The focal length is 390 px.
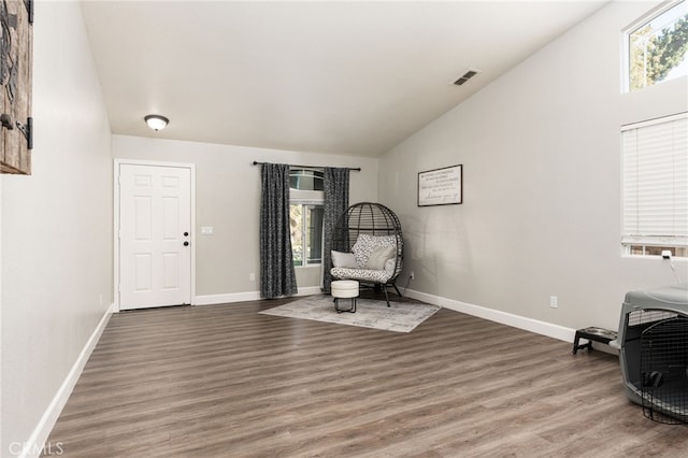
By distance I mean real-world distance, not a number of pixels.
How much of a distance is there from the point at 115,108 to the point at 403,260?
14.3ft

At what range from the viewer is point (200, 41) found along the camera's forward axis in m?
3.29

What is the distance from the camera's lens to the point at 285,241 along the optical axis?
5805mm

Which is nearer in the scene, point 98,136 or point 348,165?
point 98,136

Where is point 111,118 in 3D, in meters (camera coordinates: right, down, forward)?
(-2.71, -1.28, 4.53)

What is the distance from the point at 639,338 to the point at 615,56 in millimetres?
2391

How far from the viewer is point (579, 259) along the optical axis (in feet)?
11.8

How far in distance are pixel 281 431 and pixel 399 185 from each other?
473cm

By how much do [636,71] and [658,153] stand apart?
752 millimetres

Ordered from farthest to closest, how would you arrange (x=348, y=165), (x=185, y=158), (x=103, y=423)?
(x=348, y=165) > (x=185, y=158) > (x=103, y=423)

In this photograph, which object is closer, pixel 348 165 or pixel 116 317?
pixel 116 317

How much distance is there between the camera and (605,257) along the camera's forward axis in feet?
11.2

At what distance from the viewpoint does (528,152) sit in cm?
411

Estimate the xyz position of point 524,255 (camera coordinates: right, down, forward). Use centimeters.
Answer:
(193, 28, 416)

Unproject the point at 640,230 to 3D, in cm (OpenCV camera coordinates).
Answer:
(243, 1, 319)

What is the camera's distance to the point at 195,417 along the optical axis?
2.17 m

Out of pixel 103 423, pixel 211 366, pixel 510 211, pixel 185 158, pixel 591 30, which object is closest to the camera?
pixel 103 423

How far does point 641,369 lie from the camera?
2.33 metres

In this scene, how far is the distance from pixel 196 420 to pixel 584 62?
167 inches

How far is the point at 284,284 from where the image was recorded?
5844 millimetres

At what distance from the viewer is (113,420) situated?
2.13m

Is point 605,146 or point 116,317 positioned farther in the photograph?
point 116,317

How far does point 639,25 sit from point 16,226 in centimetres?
448
